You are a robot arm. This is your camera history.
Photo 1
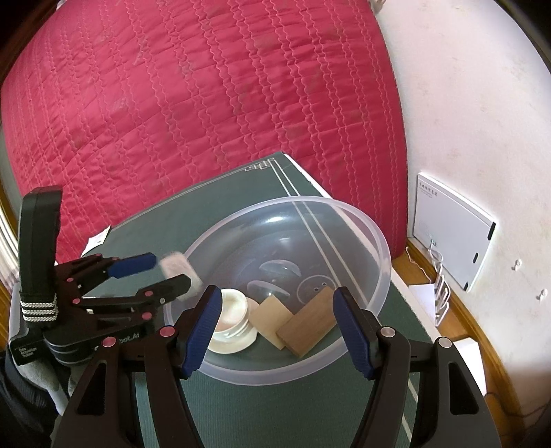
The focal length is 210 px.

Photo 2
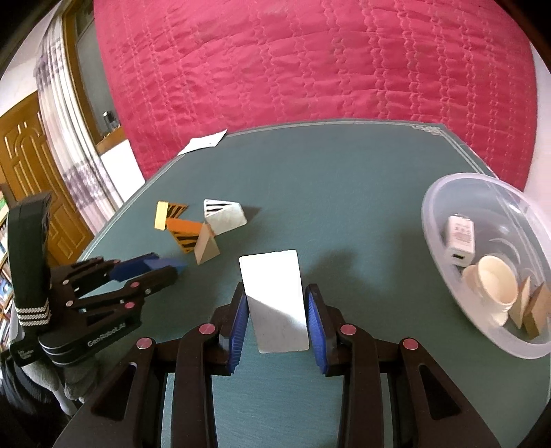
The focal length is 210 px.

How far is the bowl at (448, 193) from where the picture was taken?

roughly 172mm

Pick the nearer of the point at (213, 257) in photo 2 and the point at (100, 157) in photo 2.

the point at (213, 257) in photo 2

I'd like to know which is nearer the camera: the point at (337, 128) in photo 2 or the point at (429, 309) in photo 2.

the point at (429, 309) in photo 2

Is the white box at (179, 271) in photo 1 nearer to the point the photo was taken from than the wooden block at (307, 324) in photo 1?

no

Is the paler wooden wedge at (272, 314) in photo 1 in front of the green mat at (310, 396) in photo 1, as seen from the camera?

no

